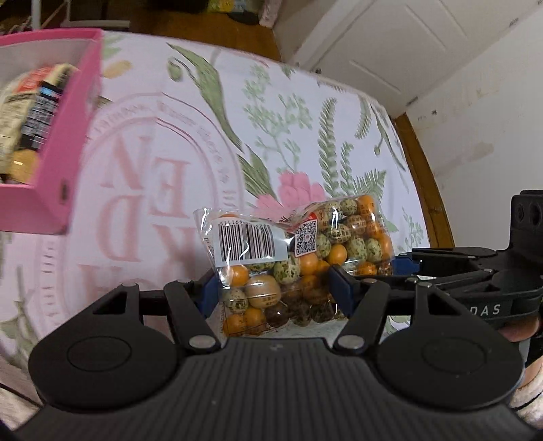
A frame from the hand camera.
Q: Would you say the floral tablecloth at (305, 111) is behind the point at (280, 212), depth-wise, from the camera's view? Answer yes or no.
A: Yes
Q: If I'm looking through this camera, how far away is the barcode label? I need it in centimetres. Round it. Tell me briefly.
A: About 14 cm.
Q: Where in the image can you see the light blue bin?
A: This image doesn't seem to have a light blue bin in it.
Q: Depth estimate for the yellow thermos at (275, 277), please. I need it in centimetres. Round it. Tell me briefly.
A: I can't see the yellow thermos here.
